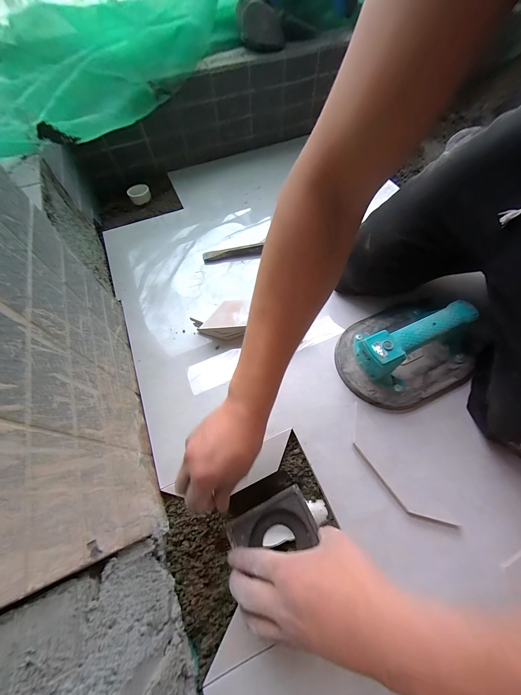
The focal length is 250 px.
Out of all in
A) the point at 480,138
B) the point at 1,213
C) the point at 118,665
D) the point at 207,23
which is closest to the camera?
the point at 118,665

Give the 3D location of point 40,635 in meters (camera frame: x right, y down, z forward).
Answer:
(-0.123, 0.161, 0.140)

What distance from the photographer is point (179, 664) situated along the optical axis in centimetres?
24.5

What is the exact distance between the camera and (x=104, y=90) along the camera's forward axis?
50.3 cm

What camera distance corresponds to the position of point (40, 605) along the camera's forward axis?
0.482ft

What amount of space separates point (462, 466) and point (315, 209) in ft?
1.285

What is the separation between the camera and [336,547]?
0.754 ft

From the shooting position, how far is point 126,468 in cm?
29.0

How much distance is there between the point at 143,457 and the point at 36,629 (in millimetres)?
207

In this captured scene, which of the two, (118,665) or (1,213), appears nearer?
(118,665)

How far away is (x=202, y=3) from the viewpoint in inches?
22.54

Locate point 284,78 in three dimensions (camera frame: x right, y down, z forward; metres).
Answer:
(0.064, -0.725, 0.676)

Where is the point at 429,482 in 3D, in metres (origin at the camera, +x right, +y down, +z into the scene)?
(0.227, 0.182, 0.338)

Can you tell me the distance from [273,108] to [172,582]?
1.052 meters

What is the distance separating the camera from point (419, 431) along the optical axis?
37.7cm

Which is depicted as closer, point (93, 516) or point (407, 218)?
point (93, 516)

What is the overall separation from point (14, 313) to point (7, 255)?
0.062m

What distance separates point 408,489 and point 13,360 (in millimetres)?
445

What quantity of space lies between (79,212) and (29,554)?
58.4cm

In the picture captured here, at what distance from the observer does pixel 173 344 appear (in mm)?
458

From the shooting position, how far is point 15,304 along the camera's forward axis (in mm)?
216

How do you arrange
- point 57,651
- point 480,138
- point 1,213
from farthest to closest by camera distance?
point 480,138 > point 1,213 > point 57,651

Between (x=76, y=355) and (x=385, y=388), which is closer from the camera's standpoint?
(x=76, y=355)
